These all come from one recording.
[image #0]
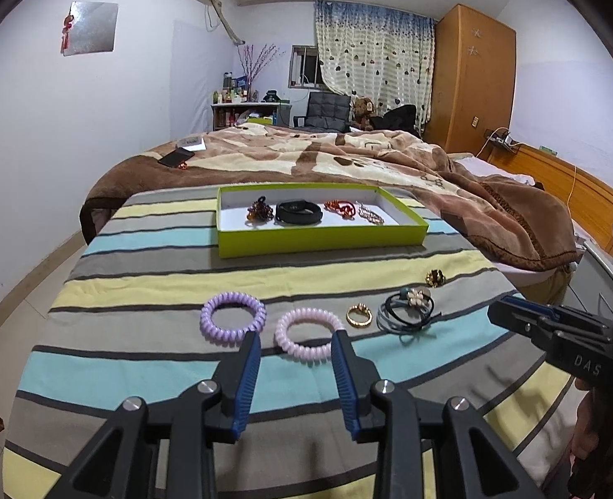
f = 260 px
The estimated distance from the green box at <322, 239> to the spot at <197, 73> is 96.3 inches.
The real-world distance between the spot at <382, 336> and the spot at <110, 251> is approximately 12.7 inches.
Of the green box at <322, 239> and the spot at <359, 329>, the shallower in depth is the spot at <359, 329>.
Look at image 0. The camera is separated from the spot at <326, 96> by 91.2 inches.
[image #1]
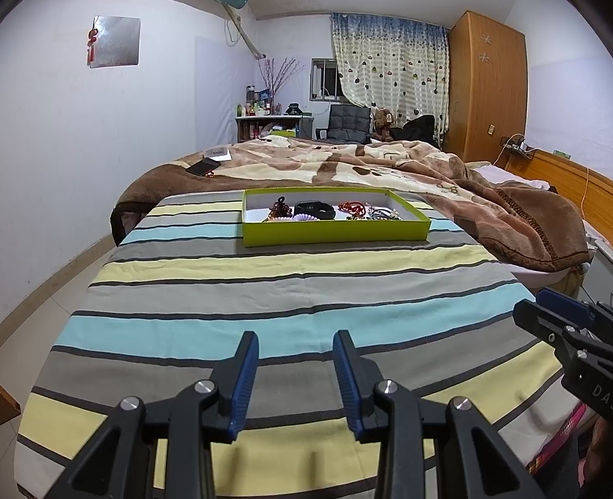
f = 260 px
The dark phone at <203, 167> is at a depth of 35.8 inches.
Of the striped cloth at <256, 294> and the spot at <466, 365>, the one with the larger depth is the striped cloth at <256, 294>.
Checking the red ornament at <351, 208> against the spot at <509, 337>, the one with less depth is the spot at <509, 337>.
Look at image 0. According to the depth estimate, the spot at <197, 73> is 70.8 inches from the camera.
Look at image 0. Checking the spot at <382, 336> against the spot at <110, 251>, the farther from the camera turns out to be the spot at <110, 251>.
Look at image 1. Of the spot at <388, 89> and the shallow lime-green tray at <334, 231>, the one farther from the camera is the spot at <388, 89>.
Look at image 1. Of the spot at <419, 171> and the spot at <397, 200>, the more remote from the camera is the spot at <419, 171>.
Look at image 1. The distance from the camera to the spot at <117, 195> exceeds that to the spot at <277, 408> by 44.8 inches.
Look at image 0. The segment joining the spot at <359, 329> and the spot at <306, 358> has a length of 2.2 inches.
